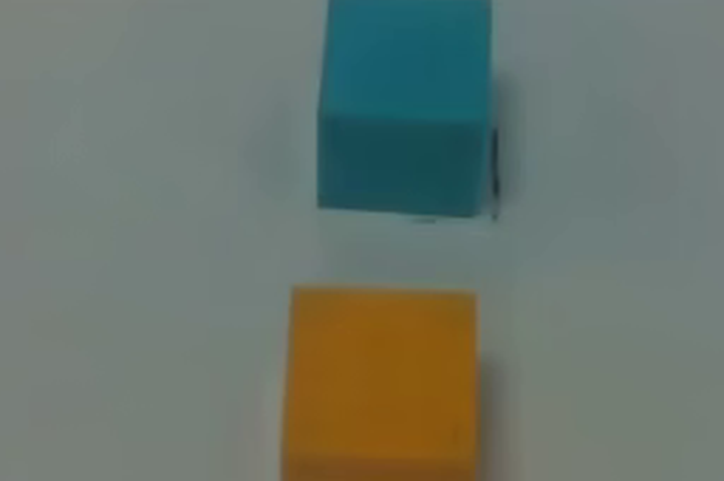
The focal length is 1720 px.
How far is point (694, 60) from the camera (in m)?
0.47
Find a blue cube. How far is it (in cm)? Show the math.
Position in the image: (405, 97)
Edges: (320, 101), (493, 101)
Apparent span = 493 - 320 = 173 px
Real span: about 4.1 cm
Distance = focal length * real span / apparent span = 1720 * 4.1 / 173 = 40.8 cm
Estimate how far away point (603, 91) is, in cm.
45.7
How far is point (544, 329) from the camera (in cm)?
41.4
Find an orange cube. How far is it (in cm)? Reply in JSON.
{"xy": [383, 406], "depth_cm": 35.7}
